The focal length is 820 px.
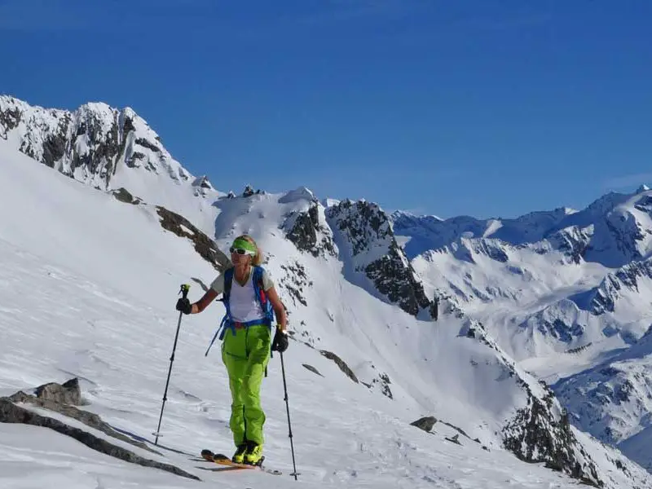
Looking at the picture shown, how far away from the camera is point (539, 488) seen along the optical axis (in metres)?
14.6

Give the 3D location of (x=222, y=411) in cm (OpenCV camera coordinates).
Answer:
(-209, 335, 1642)

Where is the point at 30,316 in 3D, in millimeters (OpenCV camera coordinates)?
(-7135, 1740, 19589)

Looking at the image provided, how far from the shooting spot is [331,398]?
2550cm

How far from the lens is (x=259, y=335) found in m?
10.8

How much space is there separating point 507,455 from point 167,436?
11694mm

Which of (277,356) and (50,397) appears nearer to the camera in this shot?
(50,397)

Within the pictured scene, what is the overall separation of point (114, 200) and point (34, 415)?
59.4 m

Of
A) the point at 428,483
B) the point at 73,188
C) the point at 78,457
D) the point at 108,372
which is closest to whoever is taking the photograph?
the point at 78,457

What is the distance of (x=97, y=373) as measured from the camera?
1611 centimetres

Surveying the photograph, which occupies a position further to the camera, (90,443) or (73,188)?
(73,188)

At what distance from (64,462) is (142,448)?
2.42 m

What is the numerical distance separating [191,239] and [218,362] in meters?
47.2

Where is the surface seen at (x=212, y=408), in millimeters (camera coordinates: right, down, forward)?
(-2289, 3300, 16411)

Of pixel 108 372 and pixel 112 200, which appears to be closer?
pixel 108 372

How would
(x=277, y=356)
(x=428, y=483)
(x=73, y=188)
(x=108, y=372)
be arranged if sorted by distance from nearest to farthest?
(x=428, y=483), (x=108, y=372), (x=277, y=356), (x=73, y=188)

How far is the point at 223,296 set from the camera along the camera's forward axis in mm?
11231

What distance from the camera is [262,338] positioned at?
1087 centimetres

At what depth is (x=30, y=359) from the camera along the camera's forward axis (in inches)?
599

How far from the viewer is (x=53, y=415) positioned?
8.45 metres

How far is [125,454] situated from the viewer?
785 cm

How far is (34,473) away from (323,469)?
7569 millimetres

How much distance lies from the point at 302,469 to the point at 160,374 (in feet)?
22.8
